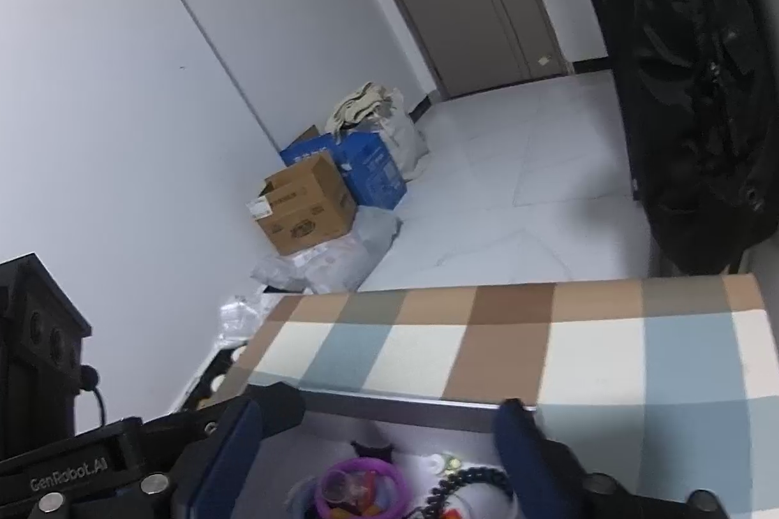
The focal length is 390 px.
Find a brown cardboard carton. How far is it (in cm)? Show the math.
Position in the image: (305, 205)
Opposite edges: (261, 228), (345, 186)
Apparent size = sqrt((345 - 261)^2 + (228 - 186)^2) = 94 px
Actual size: about 29.2 cm
Depth = focal length * actual size / apparent size = 390 * 29.2 / 94 = 121.1 cm
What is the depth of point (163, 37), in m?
0.905
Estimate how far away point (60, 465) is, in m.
0.082
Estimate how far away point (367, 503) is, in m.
0.191
